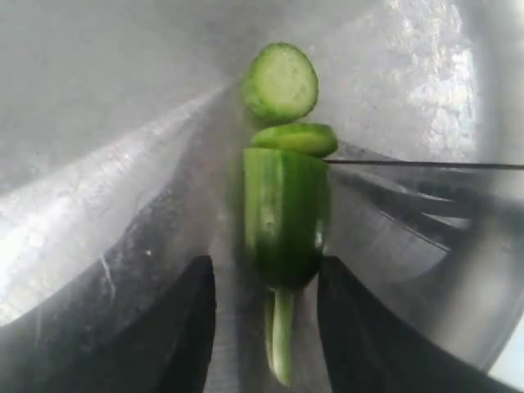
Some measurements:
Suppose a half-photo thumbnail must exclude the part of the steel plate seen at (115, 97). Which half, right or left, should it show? right
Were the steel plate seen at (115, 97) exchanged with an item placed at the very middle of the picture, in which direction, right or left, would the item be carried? left
